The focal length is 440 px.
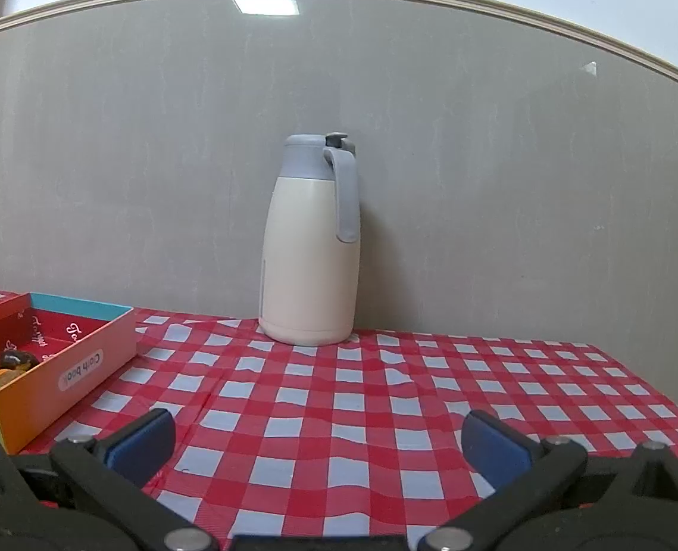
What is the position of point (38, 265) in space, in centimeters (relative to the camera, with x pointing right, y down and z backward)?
(-54.8, -2.8, -67.9)

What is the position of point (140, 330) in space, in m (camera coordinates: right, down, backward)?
(-0.265, 0.070, -0.548)

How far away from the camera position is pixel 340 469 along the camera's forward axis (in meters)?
0.302

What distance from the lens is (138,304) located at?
0.693m

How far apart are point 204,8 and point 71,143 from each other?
32.2 centimetres

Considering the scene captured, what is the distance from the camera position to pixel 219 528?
0.231m

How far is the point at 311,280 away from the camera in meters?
0.542

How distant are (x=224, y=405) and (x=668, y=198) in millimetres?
828

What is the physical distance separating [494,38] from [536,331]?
0.494 m

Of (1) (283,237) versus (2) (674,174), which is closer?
(1) (283,237)

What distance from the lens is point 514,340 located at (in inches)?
25.80

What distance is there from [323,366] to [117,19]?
669mm

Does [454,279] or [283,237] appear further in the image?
[454,279]

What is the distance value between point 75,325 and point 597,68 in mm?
898

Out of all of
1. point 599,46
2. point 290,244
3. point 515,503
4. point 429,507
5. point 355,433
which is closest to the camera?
point 515,503

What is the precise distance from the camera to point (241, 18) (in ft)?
2.013

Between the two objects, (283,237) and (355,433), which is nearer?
(355,433)

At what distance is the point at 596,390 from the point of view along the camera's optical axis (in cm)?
47.7

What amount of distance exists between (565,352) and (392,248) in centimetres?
31.7

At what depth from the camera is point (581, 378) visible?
512mm

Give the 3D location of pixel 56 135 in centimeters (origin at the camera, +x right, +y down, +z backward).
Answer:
(-49.2, -25.7, -64.0)

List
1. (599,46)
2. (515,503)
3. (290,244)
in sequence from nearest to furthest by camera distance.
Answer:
(515,503)
(290,244)
(599,46)

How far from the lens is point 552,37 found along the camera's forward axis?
0.617 meters
